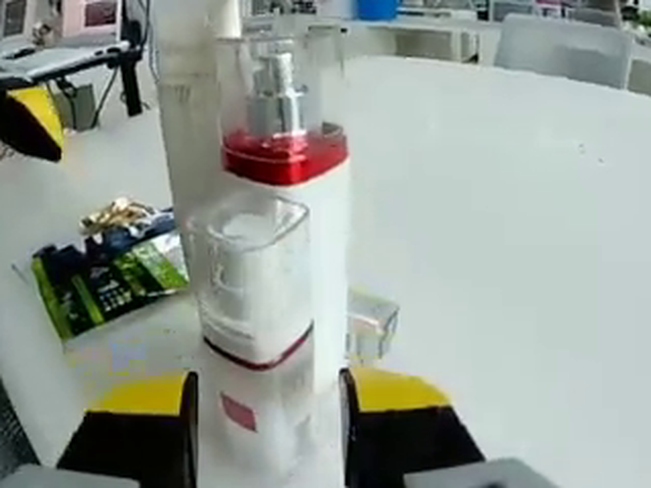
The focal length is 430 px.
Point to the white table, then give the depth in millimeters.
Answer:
(603, 262), 277 millimeters

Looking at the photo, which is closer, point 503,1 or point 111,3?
point 111,3

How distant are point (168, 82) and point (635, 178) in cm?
48.5

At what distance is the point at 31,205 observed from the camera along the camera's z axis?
1.271 ft

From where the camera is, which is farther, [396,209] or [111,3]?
[111,3]

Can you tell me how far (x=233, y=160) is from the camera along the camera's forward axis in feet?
0.453

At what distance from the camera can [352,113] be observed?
0.625m

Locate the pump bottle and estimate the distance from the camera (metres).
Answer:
(280,150), 0.131 metres

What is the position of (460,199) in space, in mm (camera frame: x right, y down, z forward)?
(123, -38, 376)

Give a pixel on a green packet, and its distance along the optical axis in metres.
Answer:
(109, 278), 0.273 metres

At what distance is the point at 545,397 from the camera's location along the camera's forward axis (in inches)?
7.43

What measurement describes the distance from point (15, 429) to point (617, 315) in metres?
0.356

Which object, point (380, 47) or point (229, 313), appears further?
point (380, 47)

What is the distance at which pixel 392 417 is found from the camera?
9.1cm

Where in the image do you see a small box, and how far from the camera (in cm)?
(372, 323), 20.9 cm

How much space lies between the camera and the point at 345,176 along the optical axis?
0.495ft

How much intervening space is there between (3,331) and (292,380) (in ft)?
0.695

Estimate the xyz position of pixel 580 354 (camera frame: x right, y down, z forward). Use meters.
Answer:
(0.145, 0.067, 0.209)

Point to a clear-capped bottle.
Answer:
(256, 344)

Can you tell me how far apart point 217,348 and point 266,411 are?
3.0cm

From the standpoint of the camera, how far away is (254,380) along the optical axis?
141 mm

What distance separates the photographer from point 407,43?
2902 millimetres
